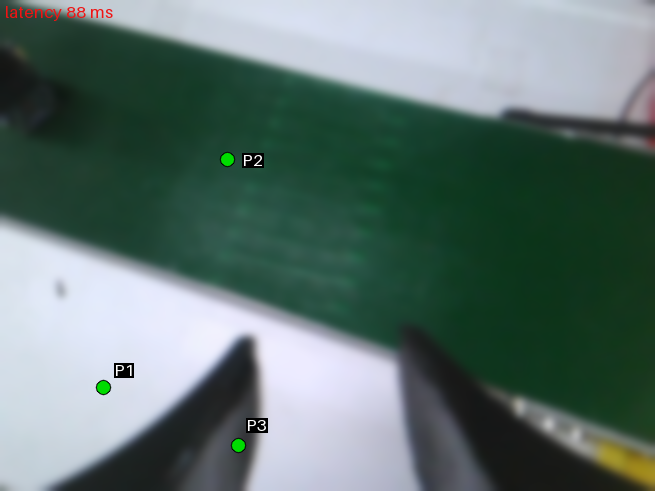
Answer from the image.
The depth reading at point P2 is 31 centimetres.
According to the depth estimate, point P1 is 35 centimetres from the camera.
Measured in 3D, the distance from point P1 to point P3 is 30 centimetres.
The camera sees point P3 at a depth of 9 centimetres.
